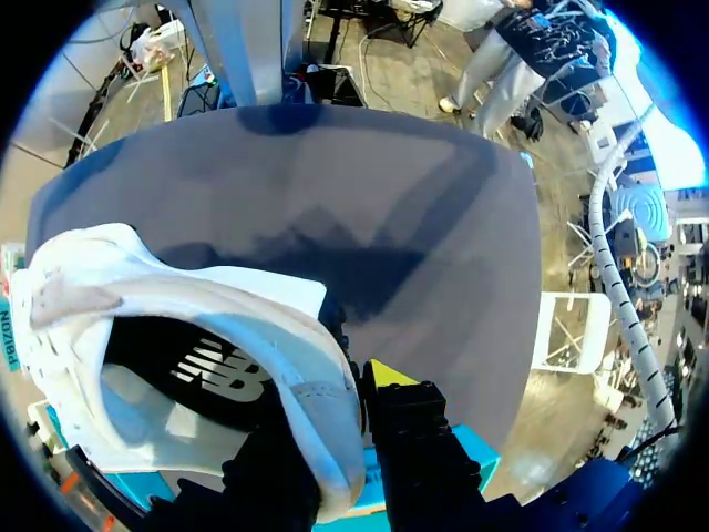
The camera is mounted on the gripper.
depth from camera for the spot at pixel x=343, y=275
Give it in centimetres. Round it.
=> Roughly 35 centimetres
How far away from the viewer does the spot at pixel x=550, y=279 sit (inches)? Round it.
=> Roughly 59 inches
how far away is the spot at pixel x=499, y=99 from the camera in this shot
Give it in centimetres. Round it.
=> Roughly 92 centimetres
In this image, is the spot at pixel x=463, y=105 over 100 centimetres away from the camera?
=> Yep
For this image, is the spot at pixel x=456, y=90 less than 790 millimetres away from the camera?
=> Nope
